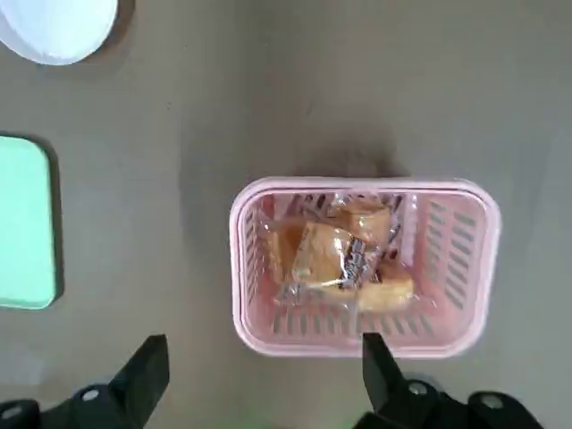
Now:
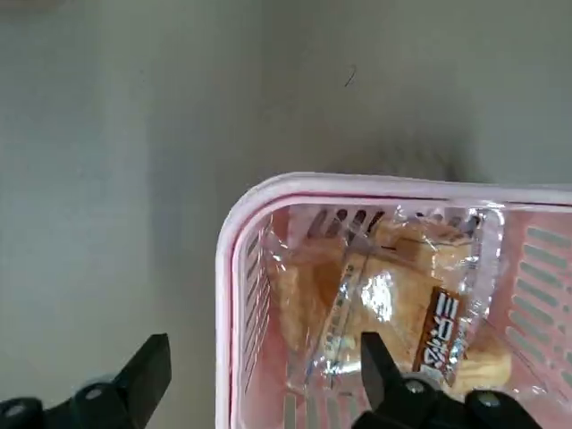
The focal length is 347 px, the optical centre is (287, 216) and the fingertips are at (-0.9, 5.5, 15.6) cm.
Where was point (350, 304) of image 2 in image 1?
[307, 251]
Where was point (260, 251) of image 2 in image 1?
[254, 222]
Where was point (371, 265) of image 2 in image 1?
[319, 228]
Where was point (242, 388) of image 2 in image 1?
[247, 299]
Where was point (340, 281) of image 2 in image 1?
[301, 238]
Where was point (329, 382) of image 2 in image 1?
[297, 296]
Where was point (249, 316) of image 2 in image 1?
[249, 259]
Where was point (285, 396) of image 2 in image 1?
[274, 310]
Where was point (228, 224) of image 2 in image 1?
[234, 206]
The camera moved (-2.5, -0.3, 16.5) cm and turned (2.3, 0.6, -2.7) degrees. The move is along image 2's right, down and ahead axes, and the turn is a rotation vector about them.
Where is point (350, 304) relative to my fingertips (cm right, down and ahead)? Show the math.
Same point in image 1: (307, 251)
Lens distortion: small
With the camera's turn undone = (307, 251) rotated by (-2.3, -0.6, 2.7) degrees = (301, 266)
Disparity in x = 301 - 350 = -49 px
Pixels from centre = 301 - 287 = 14 px
Depth = (focal length · move right - pixels from centre · move ahead) / disparity = (347 · (-2.5) - 14 · 16.5) / (-49) = (-867.5 - 231) / (-49) = -1098.5 / (-49) = 22.4 cm
Right of the camera = (x - centre x) · depth / focal length = (350 - 287) · 22.4 / 347 = 4.1 cm
Down from the camera = (y - centre y) · depth / focal length = (304 - 216) · 22.4 / 347 = 5.7 cm
From the fingertips = (right, down, depth) - fingertips = (4.1, 5.7, 22.4) - (-0.9, 5.5, 15.6) = (5.0, 0.2, 6.8) cm
If I closed now, would that point be between the fingertips? no
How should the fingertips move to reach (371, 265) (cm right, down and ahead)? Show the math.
Same point in image 1: (319, 228)
Lens distortion: small
With the camera's turn undone = (319, 228) rotated by (-2.3, -0.6, 2.7) degrees = (314, 243)
Disparity in x = 314 - 371 = -57 px
Pixels from centre = 314 - 287 = 27 px
Depth = (focal length · move right - pixels from centre · move ahead) / disparity = (347 · (-2.5) - 27 · 16.5) / (-57) = (-867.5 - 445.5) / (-57) = -1313 / (-57) = 23.0 cm
Right of the camera = (x - centre x) · depth / focal length = (371 - 287) · 23.0 / 347 = 5.6 cm
Down from the camera = (y - centre y) · depth / focal length = (265 - 216) · 23.0 / 347 = 3.2 cm
From the fingertips = (right, down, depth) - fingertips = (5.6, 3.2, 23.0) - (-0.9, 5.5, 15.6) = (6.5, -2.3, 7.4) cm
If I closed now, would that point be between the fingertips? no
